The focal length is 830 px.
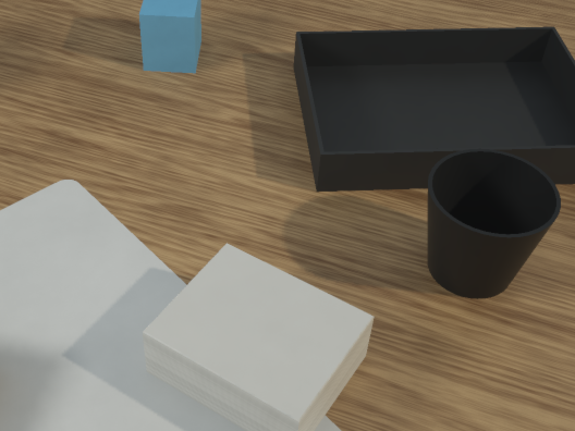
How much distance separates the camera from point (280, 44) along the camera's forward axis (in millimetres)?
848

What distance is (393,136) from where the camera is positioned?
2.442 ft

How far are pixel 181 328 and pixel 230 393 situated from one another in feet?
0.174

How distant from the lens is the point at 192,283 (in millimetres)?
552

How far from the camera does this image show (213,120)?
753 mm

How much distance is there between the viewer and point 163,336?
0.519 metres

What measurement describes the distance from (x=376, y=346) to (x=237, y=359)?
0.116 meters

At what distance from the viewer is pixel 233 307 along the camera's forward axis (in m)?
0.540

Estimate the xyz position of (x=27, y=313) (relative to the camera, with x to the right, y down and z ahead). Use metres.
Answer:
(-0.186, 0.071, 0.581)

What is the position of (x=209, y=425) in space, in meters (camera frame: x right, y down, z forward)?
(-0.050, 0.135, 0.527)

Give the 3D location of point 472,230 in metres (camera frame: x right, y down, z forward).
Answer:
(0.122, 0.010, 0.556)

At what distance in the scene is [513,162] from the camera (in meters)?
0.614

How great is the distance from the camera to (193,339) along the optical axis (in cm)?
51.9

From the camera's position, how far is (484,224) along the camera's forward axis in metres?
0.649

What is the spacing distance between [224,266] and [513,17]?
50.7 cm
